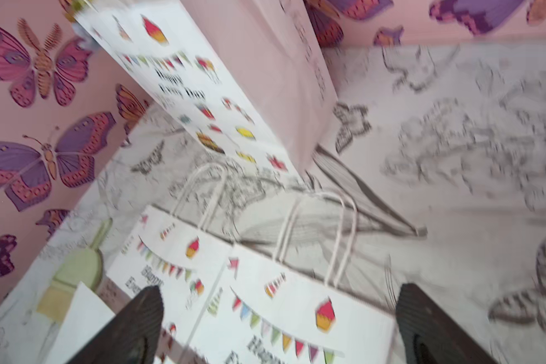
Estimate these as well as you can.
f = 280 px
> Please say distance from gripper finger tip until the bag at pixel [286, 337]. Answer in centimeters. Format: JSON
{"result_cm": 25}
